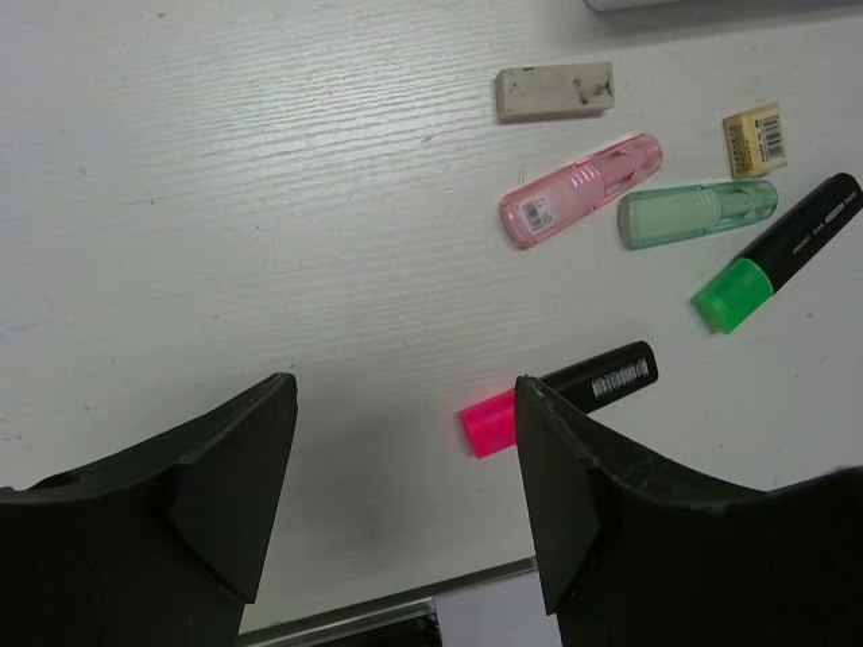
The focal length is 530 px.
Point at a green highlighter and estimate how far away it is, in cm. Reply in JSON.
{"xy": [661, 216], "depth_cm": 26.0}
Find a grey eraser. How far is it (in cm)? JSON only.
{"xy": [546, 90], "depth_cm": 24.2}
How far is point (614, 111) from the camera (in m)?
0.26
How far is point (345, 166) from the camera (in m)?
0.24
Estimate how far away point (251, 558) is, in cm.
11.4
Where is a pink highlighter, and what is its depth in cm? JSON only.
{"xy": [546, 205], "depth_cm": 24.8}
